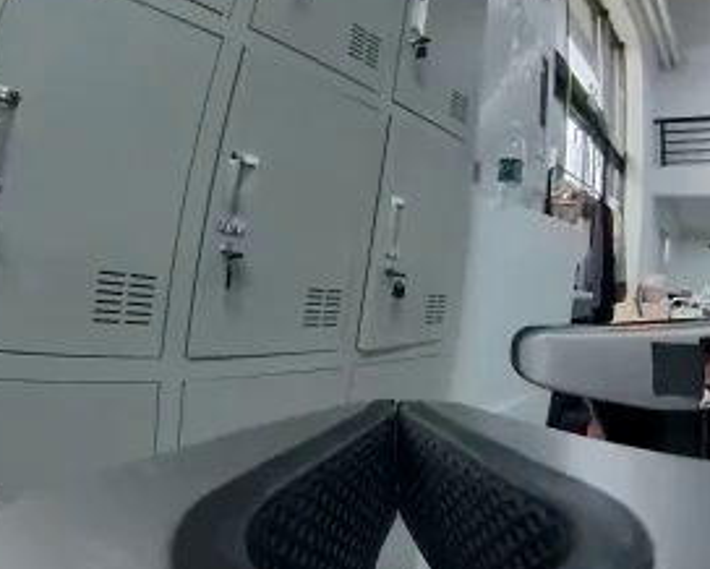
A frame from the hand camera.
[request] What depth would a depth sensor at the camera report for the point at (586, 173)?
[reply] Approx. 356.1 cm
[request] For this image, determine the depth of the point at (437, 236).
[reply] Approx. 78.8 cm
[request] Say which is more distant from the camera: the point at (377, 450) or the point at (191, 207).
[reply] The point at (191, 207)
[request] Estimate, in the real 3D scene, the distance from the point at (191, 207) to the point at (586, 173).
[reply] Approx. 415.8 cm
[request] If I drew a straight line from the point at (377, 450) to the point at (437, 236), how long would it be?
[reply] Approx. 71.7 cm
